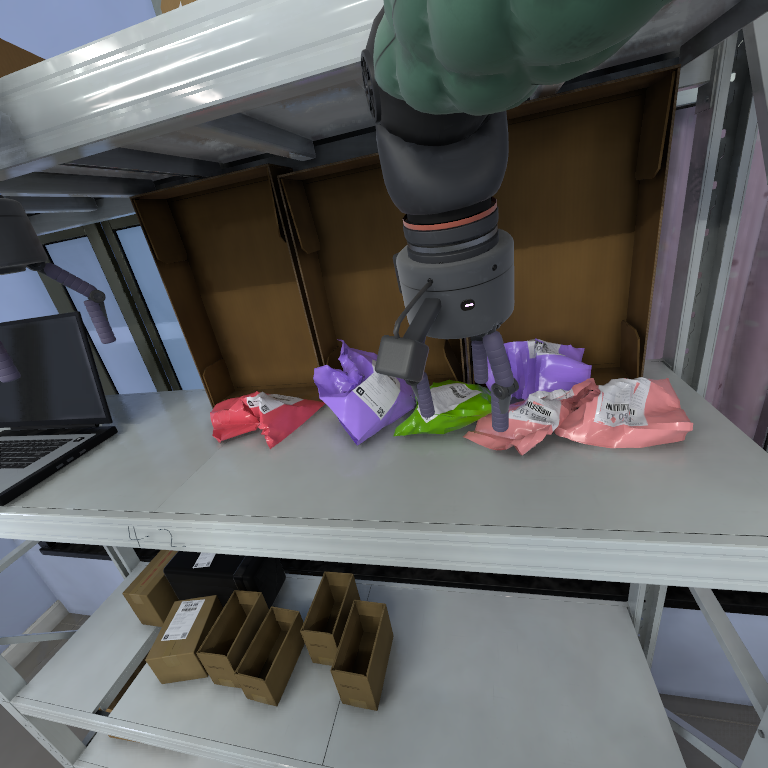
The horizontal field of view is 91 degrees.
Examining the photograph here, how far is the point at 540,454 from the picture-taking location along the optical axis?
1.821 ft

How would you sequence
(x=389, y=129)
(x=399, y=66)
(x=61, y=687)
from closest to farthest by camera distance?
(x=399, y=66), (x=389, y=129), (x=61, y=687)

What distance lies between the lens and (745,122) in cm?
58.2

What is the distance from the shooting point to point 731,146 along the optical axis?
611mm

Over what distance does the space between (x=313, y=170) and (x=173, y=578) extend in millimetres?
1282

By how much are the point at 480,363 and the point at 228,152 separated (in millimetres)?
649

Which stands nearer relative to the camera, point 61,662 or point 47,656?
point 61,662

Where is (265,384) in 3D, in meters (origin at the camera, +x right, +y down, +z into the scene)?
(-0.305, 0.001, 0.968)

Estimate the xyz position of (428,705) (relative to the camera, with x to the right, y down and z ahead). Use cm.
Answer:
(10.9, 79.0, 92.3)

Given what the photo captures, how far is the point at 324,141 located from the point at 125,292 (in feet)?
2.738

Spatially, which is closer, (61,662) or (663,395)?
(663,395)

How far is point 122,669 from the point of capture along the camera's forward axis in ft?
3.714

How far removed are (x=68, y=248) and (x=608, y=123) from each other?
142.8 cm

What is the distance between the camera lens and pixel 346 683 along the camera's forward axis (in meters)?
0.907

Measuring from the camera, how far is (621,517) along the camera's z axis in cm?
42.9

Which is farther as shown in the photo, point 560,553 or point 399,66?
point 560,553

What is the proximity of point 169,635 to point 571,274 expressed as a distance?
1396mm

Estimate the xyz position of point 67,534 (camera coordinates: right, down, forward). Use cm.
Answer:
(-53.5, 25.4, 63.4)

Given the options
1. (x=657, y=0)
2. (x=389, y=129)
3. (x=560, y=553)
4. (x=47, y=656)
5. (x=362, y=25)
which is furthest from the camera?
(x=47, y=656)

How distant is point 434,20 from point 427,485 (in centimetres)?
49.6

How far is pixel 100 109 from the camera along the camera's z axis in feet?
1.067

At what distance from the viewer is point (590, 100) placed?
594mm

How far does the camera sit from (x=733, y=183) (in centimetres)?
61.7
